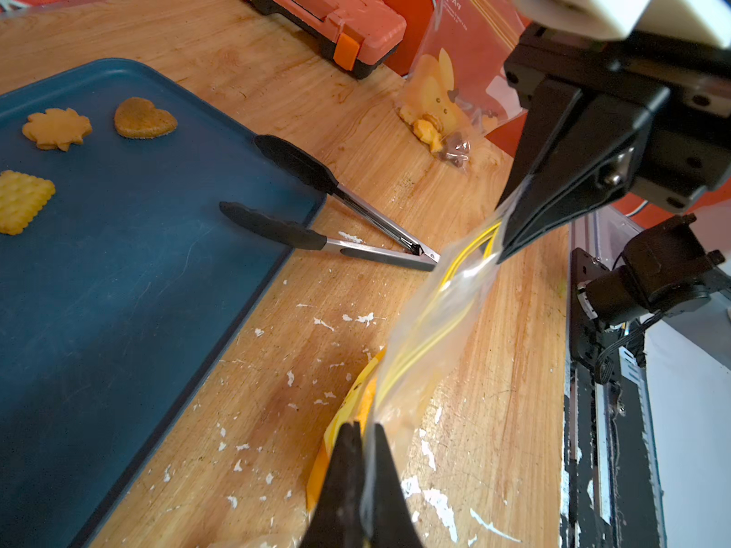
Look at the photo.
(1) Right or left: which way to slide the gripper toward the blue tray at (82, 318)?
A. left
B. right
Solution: A
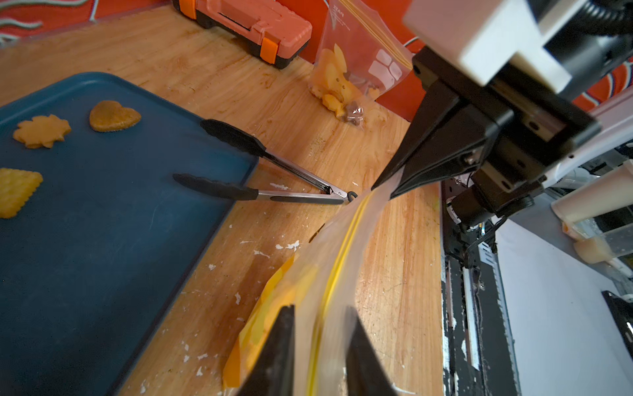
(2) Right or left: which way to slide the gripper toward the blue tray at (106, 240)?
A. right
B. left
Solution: B
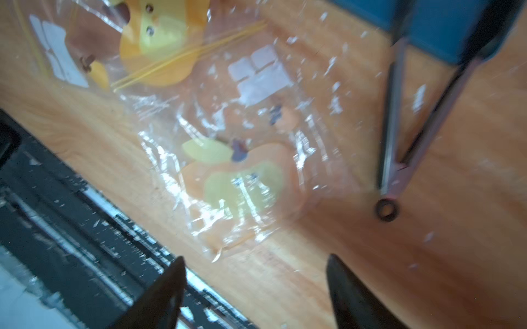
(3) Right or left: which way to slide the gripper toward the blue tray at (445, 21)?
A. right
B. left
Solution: A
